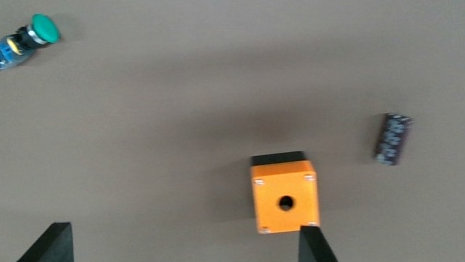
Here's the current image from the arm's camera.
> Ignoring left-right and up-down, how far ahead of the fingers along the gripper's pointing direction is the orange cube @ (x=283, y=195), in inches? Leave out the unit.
11.4
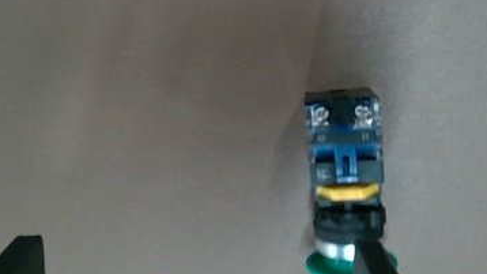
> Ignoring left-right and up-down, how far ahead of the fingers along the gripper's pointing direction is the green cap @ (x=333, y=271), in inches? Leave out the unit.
1.8
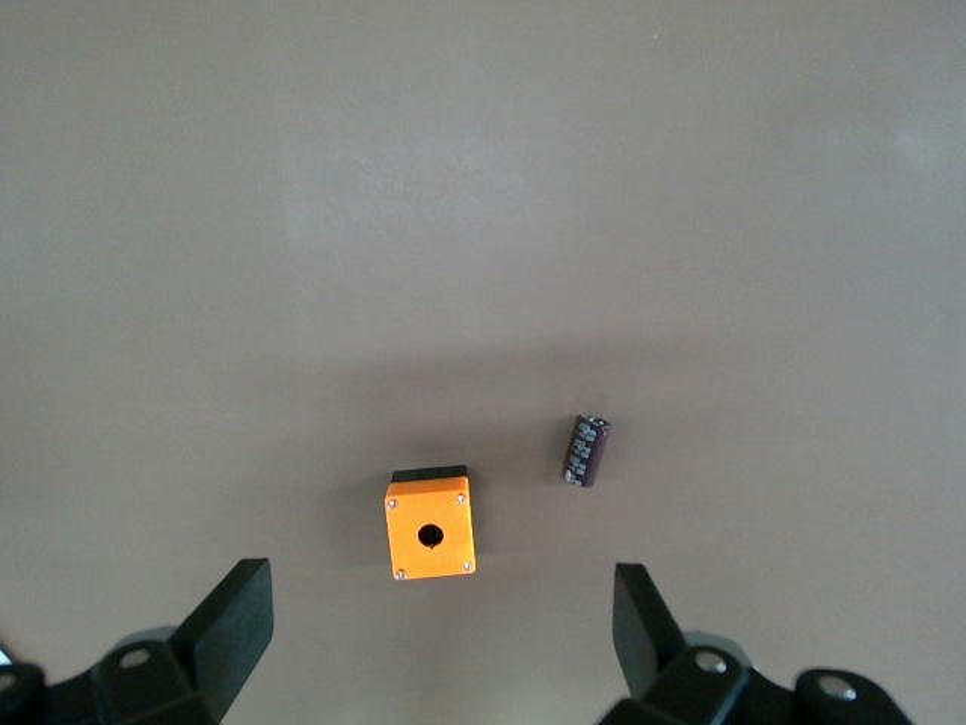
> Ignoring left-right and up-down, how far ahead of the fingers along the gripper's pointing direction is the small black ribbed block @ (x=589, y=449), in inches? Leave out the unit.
14.1
